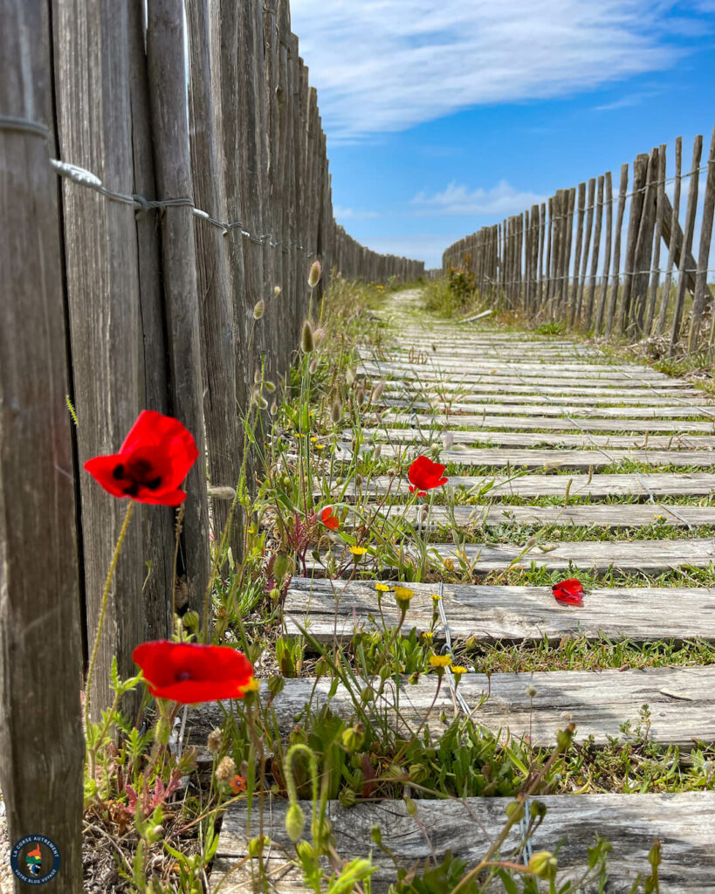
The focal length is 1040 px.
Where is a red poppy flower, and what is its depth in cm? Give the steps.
Pixel: (193, 670)
Opposite edges: (135, 663), (252, 678)
Size in the image = sqrt((252 - 135)^2 + (678 - 663)^2) = 118 px
Real size: about 5.8 cm
Depth = focal length * real size / size in the image = 1040 * 5.8 / 118 = 51.1 cm
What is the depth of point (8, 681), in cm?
55.2
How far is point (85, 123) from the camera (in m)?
0.635
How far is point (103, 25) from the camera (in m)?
0.635
